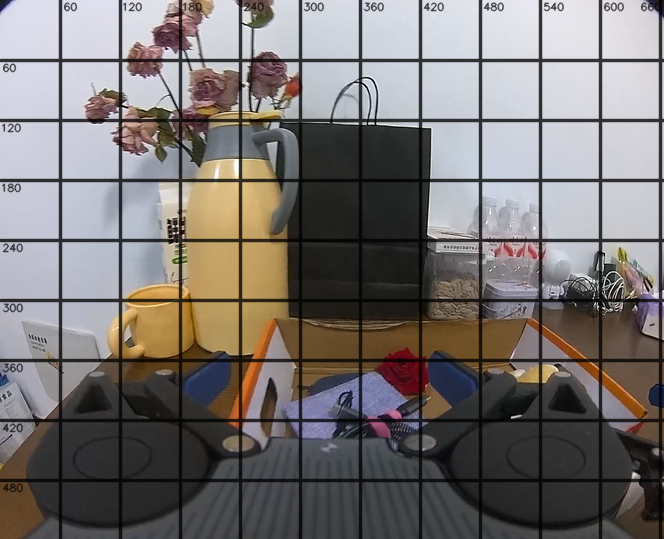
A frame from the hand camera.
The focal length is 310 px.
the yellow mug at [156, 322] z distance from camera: 34.7 centimetres
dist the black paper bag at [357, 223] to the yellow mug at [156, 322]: 33.5 centimetres
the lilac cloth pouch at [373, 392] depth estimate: 26.1 centimetres
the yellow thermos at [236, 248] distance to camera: 35.3 centimetres
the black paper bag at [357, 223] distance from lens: 49.3 centimetres
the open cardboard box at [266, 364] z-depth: 26.4 centimetres
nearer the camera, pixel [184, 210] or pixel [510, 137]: pixel [184, 210]
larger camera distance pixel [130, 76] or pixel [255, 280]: pixel [130, 76]
